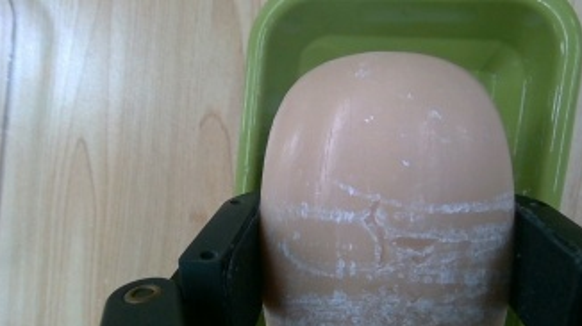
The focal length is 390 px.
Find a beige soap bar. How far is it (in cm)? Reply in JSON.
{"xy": [388, 182], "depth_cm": 6.5}
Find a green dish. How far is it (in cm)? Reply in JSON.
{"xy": [511, 40], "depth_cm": 10.7}
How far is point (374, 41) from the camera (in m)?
0.116
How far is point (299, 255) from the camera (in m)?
0.068
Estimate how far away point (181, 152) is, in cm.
15.8
